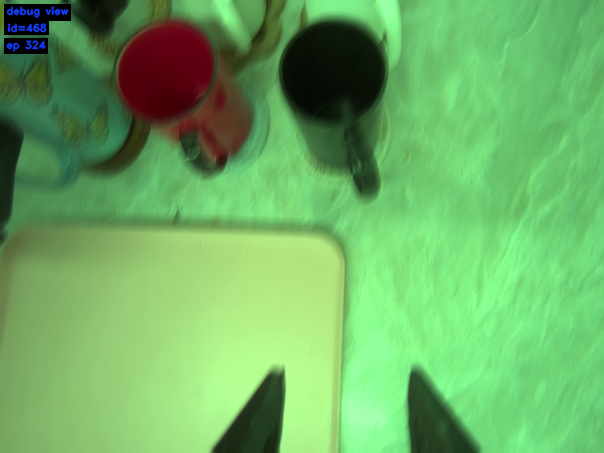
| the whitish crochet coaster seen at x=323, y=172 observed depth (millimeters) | 289 |
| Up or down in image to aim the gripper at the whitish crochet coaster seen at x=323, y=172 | up |
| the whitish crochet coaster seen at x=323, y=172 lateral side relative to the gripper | left |
